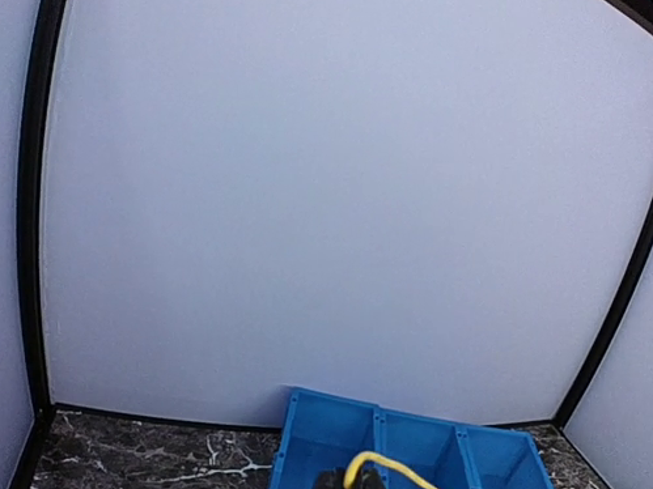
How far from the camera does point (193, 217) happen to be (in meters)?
0.647

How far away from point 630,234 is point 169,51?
0.987m

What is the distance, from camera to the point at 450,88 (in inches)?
25.93

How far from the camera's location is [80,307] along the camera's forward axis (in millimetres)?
654

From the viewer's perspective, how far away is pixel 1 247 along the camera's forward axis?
1.679ft

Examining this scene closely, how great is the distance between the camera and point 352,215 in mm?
701

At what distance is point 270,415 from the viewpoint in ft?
2.642

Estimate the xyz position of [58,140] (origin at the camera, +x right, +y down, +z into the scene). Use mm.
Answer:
(-388, -150, 558)

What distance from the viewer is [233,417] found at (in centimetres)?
79.0

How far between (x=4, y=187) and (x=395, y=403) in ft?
2.589

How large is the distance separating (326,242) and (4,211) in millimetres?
487

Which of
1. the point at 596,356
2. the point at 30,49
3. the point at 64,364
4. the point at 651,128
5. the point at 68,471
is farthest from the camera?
the point at 596,356

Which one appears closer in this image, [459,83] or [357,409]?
[459,83]

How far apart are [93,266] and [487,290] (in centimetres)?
69.4

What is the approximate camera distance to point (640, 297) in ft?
2.855

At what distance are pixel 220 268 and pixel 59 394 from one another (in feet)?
1.333

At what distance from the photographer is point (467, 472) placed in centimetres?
62.0

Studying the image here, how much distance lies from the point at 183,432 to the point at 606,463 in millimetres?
958

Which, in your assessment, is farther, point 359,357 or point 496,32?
point 359,357

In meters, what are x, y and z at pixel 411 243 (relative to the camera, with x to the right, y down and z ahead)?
(0.142, -0.001, 0.742)

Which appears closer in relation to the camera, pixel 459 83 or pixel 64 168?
pixel 64 168

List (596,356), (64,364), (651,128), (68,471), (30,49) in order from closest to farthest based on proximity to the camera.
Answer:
(30,49), (68,471), (64,364), (651,128), (596,356)

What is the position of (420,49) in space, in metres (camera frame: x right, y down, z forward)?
(0.141, -0.296, 0.626)
